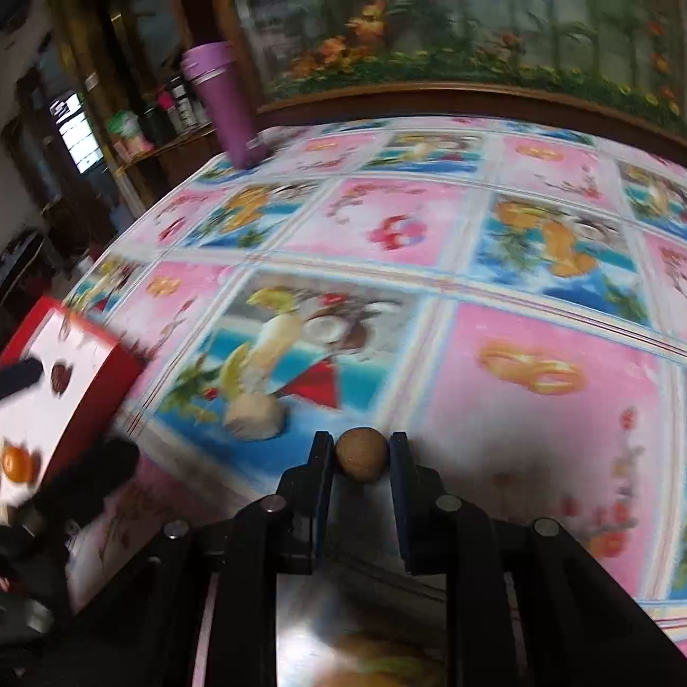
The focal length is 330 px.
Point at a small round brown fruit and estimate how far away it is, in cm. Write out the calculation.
Location: (362, 454)
Opposite edges: (361, 427), (361, 482)
Span in pixels = 482 - 427 = 55 px
True span ≈ 2.0 cm
Depth = focal length × true span / span in pixels = 330 × 2.0 / 55 = 12.0 cm
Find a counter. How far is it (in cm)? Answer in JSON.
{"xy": [549, 296], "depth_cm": 16.3}
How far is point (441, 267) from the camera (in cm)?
19.0
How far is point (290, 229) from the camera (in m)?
0.25
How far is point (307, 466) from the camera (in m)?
0.10
